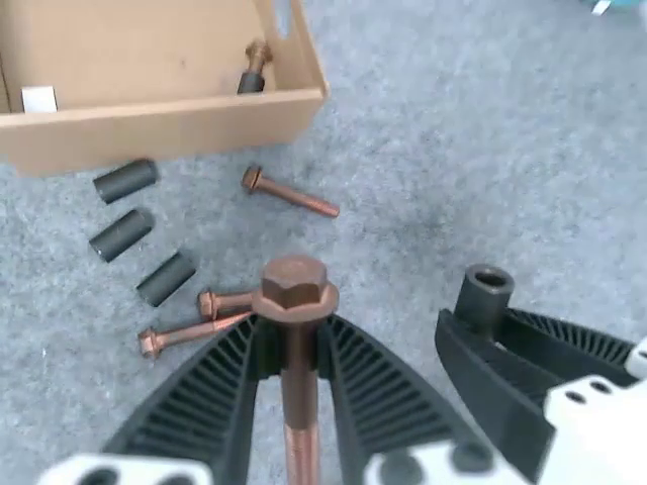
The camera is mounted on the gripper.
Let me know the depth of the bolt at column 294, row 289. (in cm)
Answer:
11.6 cm
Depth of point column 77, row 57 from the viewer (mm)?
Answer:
312 mm
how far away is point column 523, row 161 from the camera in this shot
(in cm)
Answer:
43.1 cm
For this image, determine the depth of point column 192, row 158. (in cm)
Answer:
32.5 cm
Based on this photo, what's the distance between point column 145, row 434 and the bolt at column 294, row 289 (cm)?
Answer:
4.9 cm
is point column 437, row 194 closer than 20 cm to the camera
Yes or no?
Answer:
No
